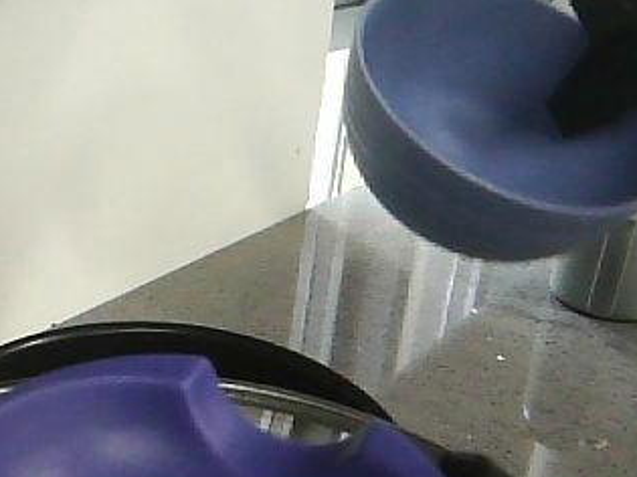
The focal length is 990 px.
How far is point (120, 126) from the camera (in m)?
0.68
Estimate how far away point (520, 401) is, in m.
0.66
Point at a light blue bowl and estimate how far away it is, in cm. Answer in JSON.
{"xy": [458, 65], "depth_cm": 48.1}
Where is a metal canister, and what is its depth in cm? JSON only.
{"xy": [615, 277], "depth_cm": 76.0}
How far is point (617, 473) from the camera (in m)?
0.58
